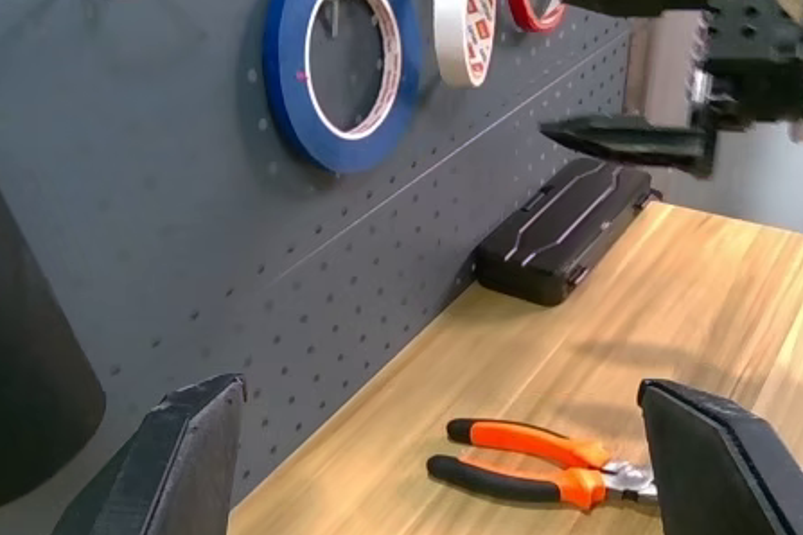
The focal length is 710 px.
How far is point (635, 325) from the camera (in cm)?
53.5
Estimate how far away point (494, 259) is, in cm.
57.0
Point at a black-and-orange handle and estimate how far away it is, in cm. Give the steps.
Location: (527, 438)
Edge pixels: (450, 424), (609, 459)
Apparent span = sqrt((609 - 450)^2 + (459 - 424)^2) = 163 px
Actual span: about 10.0 cm
Distance from the camera = focal length * actual span / apparent span = 710 * 10.0 / 163 = 43.6 cm
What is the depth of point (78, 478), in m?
0.334
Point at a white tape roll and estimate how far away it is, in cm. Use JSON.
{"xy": [458, 52], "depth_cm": 41.0}
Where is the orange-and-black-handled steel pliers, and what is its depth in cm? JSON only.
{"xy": [590, 478], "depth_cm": 39.9}
